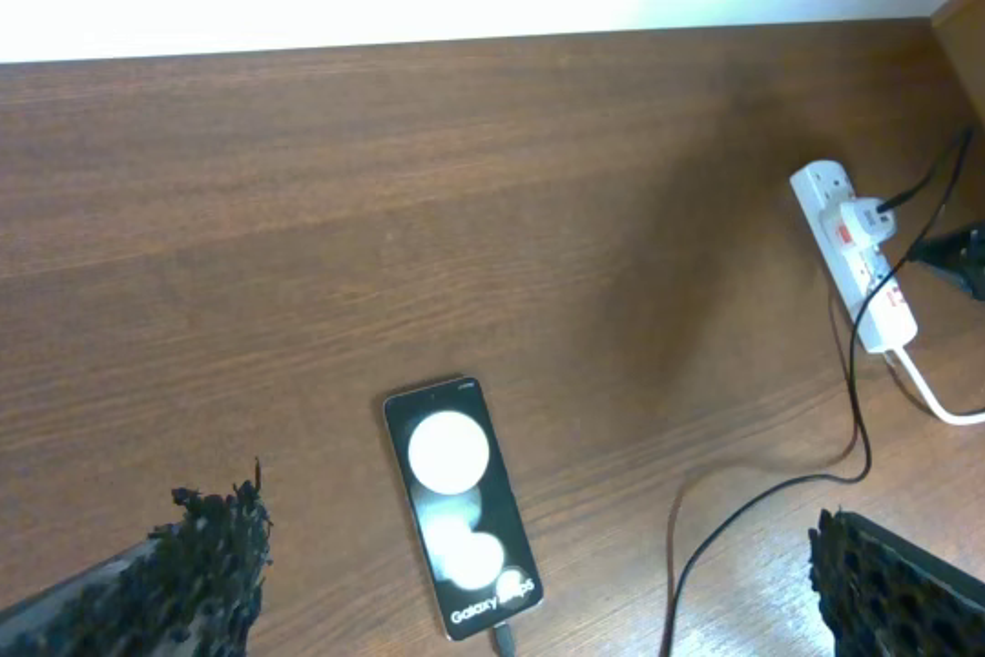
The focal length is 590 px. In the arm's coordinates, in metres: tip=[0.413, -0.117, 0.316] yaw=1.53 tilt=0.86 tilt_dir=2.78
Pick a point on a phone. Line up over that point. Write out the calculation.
Phone: at (487, 586)
Going straight down, the gripper lands at: (372, 541)
Gap right in the picture ≈ 0.077 m
Gap up in the picture ≈ -0.028 m
Picture right, in the arm's axes = (cos(yaw), sin(yaw)) = (cos(1.53), sin(1.53)) = (0.041, 0.999)
Picture up, in the arm's axes = (-sin(yaw), cos(yaw)) = (-0.999, 0.041)
Move = gap right × picture right + gap up × picture up = 0.077 × (0.041, 0.999) + (-0.028) × (-0.999, 0.041) = (0.031, 0.076) m
New position = tip + move = (0.413, -0.117) + (0.031, 0.076) = (0.444, -0.041) m
Distance to move = √(0.031² + 0.076²) = 0.082 m
Already lined up (within 0.02 m)? 0.082 ≥ 0.02, so no
